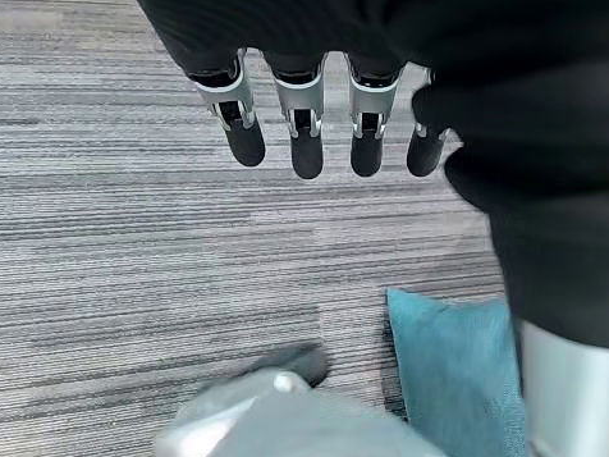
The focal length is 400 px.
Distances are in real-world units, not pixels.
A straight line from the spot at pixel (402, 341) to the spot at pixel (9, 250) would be 54cm long.
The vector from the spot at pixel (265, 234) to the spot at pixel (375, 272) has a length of 18cm.
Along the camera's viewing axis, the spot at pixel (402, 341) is 57cm out.
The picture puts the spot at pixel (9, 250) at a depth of 54cm.
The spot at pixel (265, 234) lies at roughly 60cm from the camera.
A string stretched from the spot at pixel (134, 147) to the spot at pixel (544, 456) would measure 63cm.
